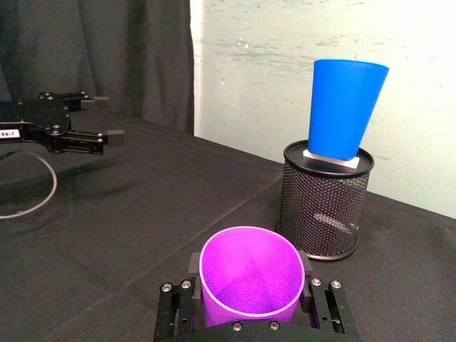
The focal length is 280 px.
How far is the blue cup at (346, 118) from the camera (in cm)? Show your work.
Physical size ≈ 8.2 cm
Edges: (343, 159), (352, 61)
Size in pixels = sqrt((352 - 343)^2 + (159 - 61)^2) = 98 px
Distance from the camera = focal length * physical size / size in pixels = 280 * 8.2 / 98 = 23.4 cm
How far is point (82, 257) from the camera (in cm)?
27.2
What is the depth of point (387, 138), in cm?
64.0
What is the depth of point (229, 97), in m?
0.888
